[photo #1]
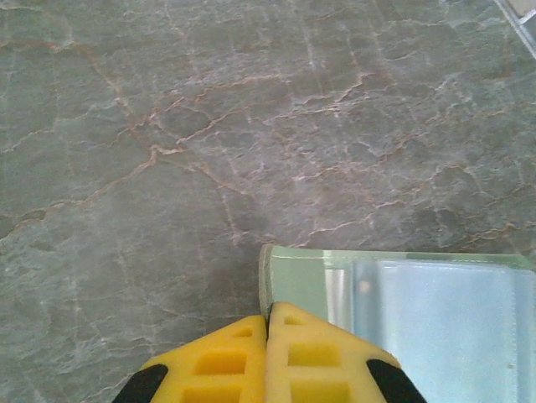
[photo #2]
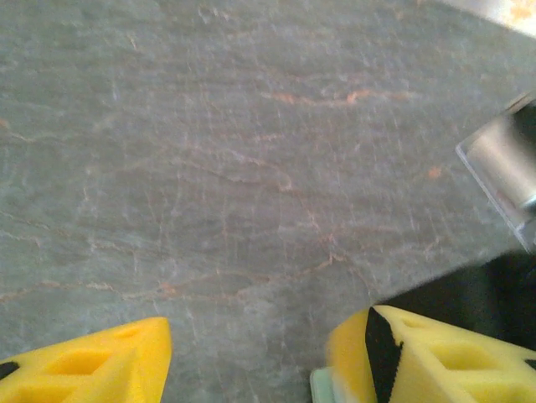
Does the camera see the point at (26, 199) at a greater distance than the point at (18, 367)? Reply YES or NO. YES
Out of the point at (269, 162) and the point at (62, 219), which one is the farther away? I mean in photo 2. The point at (269, 162)
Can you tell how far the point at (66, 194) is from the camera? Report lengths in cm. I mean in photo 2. 23.0cm
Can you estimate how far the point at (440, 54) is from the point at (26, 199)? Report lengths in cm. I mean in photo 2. 48.3cm
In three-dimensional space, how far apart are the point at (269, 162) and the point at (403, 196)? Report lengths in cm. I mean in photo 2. 12.8cm
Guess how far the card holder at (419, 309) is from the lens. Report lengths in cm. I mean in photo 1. 14.3cm
